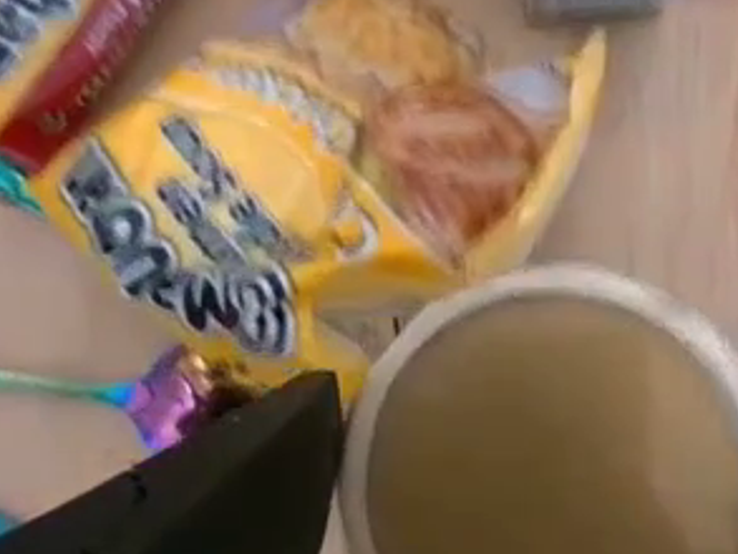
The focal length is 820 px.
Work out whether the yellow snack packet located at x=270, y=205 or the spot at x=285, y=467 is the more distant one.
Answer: yellow snack packet located at x=270, y=205
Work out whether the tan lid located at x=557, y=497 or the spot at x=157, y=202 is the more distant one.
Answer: spot at x=157, y=202
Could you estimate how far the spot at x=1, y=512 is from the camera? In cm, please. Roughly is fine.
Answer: 23
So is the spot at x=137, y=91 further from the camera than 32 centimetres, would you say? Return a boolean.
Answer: False
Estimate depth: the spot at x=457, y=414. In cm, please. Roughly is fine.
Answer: 11
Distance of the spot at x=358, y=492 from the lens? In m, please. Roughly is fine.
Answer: 0.11
